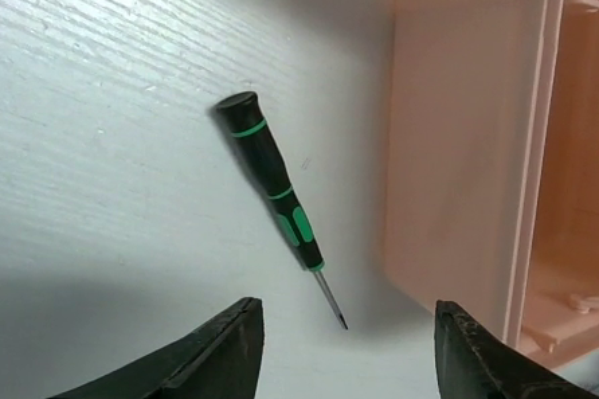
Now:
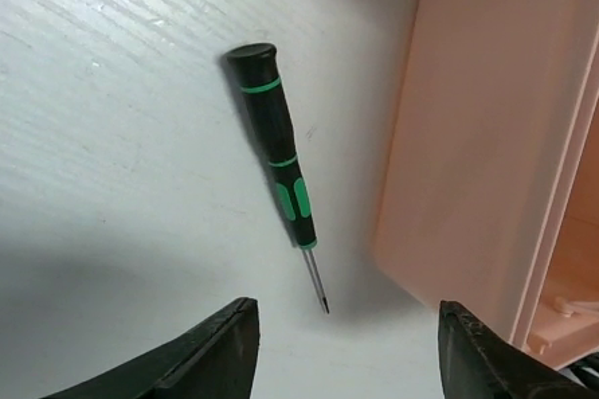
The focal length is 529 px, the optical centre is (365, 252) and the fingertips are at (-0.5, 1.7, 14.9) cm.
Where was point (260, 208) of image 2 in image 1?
[266, 238]
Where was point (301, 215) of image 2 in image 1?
[304, 240]
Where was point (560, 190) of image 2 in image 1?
[528, 194]
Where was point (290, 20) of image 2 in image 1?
[272, 67]
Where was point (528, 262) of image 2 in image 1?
[509, 264]
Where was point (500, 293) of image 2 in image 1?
[491, 294]
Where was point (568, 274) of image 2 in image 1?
[596, 271]
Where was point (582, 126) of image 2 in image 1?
[539, 132]
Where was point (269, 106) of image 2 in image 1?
[258, 146]
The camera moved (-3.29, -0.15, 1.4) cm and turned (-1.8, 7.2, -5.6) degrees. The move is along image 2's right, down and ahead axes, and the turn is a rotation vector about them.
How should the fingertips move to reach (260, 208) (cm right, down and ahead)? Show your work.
Same point in image 1: (266, 238)
Lens distortion: small
Corrected for the turn = (266, 238) rotated by (1.8, -7.2, 5.6) degrees = (198, 207)
Shift in x = 198 - 260 = -62 px
Pixels from centre = 198 - 365 = -167 px
Depth = (focal length · move right - pixels from centre · move ahead) / shift = (529 · (-3.29) - (-167) · 1.4) / (-62) = (-1740.41 - (-233.8)) / (-62) = -1506.61 / (-62) = 24.3 cm
Right of the camera = (x - centre x) · depth / focal length = (260 - 365) · 24.3 / 529 = -4.8 cm
Down from the camera = (y - centre y) · depth / focal length = (208 - 252) · 24.3 / 529 = -2.0 cm
From the fingertips = (right, down, depth) - fingertips = (-4.8, -2.0, 24.3) - (-0.5, 1.7, 14.9) = (-4.3, -3.7, 9.4) cm
Would the fingertips close on that exact spot? no
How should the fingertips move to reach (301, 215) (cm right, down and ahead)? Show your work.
Same point in image 1: (304, 240)
Lens distortion: small
Corrected for the turn = (304, 240) rotated by (1.8, -7.2, 5.6) degrees = (238, 214)
Shift in x = 238 - 301 = -63 px
Pixels from centre = 238 - 365 = -127 px
Depth = (focal length · move right - pixels from centre · move ahead) / shift = (529 · (-3.29) - (-127) · 1.4) / (-63) = (-1740.41 - (-177.8)) / (-63) = -1562.61 / (-63) = 24.8 cm
Right of the camera = (x - centre x) · depth / focal length = (301 - 365) · 24.8 / 529 = -3.0 cm
Down from the camera = (y - centre y) · depth / focal length = (215 - 252) · 24.8 / 529 = -1.7 cm
From the fingertips = (right, down, depth) - fingertips = (-3.0, -1.7, 24.8) - (-0.5, 1.7, 14.9) = (-2.5, -3.4, 9.9) cm
Would the fingertips close on that exact spot? no
